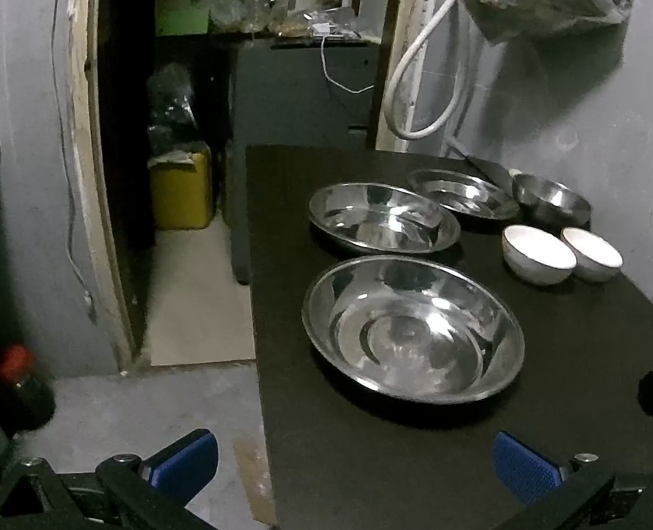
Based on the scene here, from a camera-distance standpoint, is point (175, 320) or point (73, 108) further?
point (175, 320)

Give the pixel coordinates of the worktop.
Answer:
(609, 348)

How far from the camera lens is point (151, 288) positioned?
1.564m

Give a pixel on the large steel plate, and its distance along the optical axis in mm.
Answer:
(413, 329), 336 mm

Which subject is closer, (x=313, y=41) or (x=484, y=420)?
(x=484, y=420)

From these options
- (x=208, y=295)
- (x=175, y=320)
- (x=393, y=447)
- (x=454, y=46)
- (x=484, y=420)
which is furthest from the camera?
(x=208, y=295)

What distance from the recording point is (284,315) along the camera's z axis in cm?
33.9

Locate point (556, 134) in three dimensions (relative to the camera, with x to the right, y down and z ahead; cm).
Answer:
(37.9, -23.4, 62.7)

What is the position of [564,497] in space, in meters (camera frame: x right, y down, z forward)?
(0.046, 0.044, 0.065)

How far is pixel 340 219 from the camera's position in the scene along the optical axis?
47.5 centimetres

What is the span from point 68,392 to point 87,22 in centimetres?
102.8

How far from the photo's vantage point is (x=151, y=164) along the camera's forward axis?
1.686 metres

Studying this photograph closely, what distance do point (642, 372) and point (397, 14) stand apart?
903 millimetres

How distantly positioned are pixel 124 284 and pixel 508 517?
1177 millimetres

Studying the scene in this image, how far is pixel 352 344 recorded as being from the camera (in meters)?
0.312

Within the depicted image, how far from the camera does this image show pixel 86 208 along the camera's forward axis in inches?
36.34

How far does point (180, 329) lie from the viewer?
1.396 m

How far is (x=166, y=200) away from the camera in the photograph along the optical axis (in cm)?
182.9

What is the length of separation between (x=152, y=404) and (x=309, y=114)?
995 millimetres
